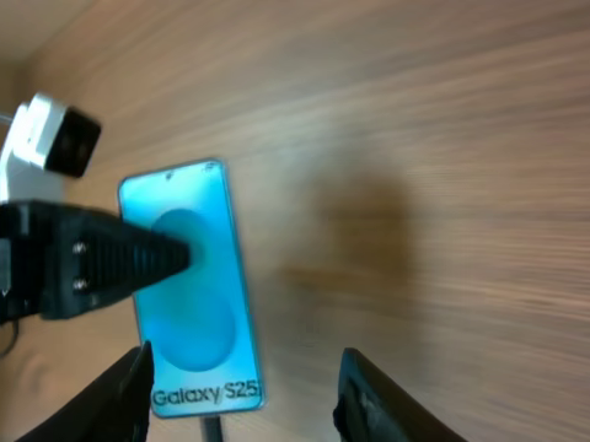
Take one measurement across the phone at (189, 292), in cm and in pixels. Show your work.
Physical size ≈ 14.1 cm
Opposite edges: (168, 168), (210, 413)
Size in the image = sqrt((210 - 168)^2 + (413 - 168)^2) = 249 px
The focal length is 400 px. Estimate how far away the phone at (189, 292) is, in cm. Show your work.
Distance = focal length * physical size / size in the image = 400 * 14.1 / 249 = 22.7 cm
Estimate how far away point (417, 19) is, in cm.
26.7
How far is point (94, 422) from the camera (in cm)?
6.0
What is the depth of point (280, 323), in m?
0.339
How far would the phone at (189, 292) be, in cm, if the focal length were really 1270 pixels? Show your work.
Distance = focal length * physical size / size in the image = 1270 * 14.1 / 249 = 71.9 cm
